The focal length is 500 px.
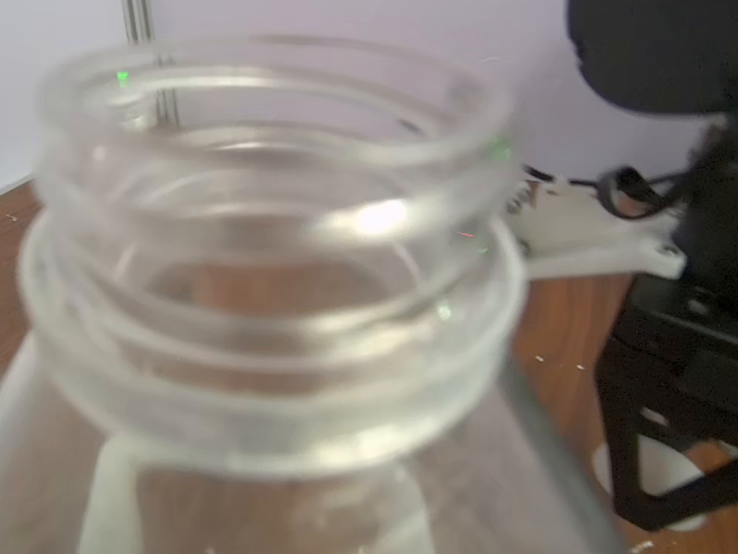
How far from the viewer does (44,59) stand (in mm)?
530

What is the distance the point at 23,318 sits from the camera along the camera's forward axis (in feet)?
1.146

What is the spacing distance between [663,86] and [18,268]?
0.467 m

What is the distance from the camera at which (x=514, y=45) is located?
569 mm

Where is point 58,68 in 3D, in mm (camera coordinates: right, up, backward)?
(-383, 242, -551)

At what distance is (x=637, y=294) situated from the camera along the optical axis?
0.591 ft

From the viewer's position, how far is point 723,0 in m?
0.119

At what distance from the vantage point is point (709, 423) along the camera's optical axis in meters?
0.182

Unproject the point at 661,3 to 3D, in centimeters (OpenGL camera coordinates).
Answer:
(6.1, 5.6, -12.6)

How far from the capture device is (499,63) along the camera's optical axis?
0.581 m

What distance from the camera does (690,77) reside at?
4.97 inches

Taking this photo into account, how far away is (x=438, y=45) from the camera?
0.585m

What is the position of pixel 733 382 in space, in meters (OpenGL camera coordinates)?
(0.097, -0.027, -0.168)
